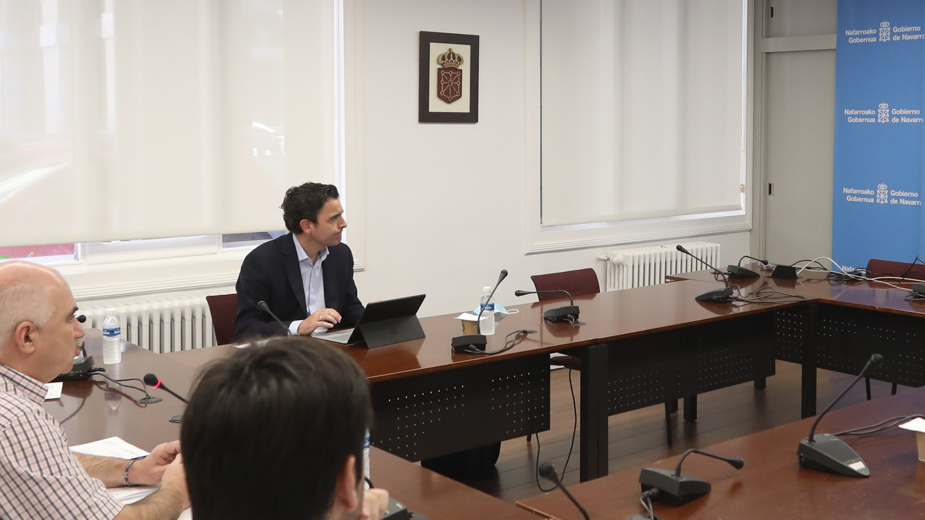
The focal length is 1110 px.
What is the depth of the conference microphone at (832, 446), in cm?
278.5
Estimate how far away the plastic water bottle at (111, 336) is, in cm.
384.8
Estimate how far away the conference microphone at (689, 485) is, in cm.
252.9
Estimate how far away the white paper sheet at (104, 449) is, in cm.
283.4
